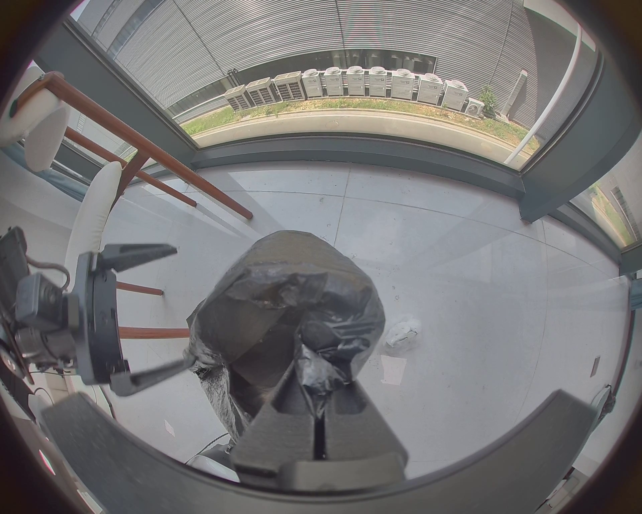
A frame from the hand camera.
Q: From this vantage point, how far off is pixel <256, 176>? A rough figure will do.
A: 0.62 m.
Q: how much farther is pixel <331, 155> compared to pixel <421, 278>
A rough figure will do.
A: 0.11 m.
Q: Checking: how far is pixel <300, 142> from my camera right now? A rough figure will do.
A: 0.55 m.
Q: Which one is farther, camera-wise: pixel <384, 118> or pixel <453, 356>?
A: Pixel <384, 118>.
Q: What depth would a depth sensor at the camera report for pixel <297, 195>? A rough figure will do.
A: 0.56 m.
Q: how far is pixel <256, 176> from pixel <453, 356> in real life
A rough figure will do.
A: 0.89 m.
